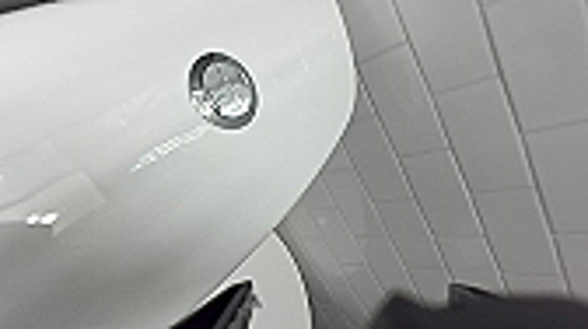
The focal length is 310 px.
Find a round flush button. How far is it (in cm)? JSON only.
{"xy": [222, 89], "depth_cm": 23.1}
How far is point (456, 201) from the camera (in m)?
0.456
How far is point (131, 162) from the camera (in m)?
0.184
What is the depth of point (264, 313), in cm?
67.8
